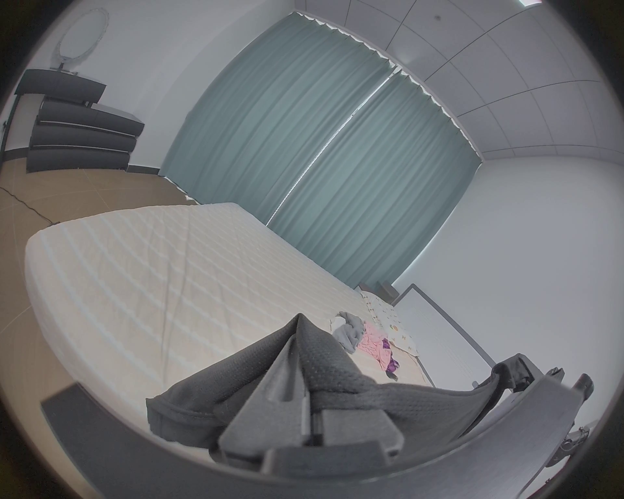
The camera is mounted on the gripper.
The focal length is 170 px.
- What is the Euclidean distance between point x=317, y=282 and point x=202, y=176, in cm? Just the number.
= 179.5
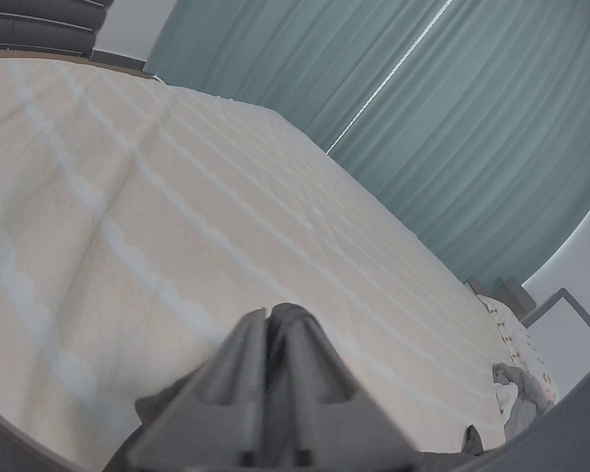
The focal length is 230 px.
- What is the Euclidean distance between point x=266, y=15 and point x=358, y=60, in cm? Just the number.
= 67.7
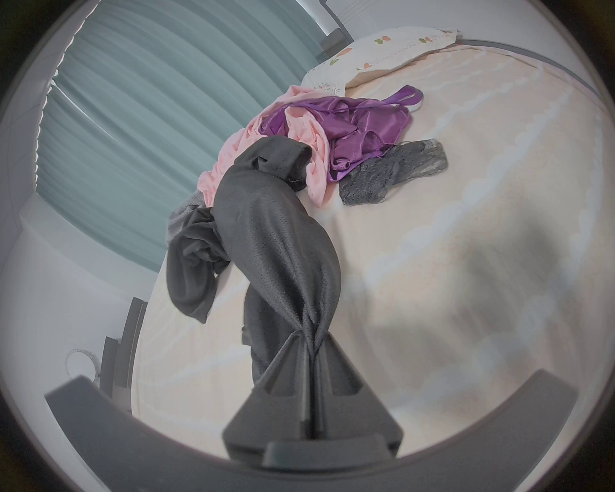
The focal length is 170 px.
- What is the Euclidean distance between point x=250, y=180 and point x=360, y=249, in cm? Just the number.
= 12.1
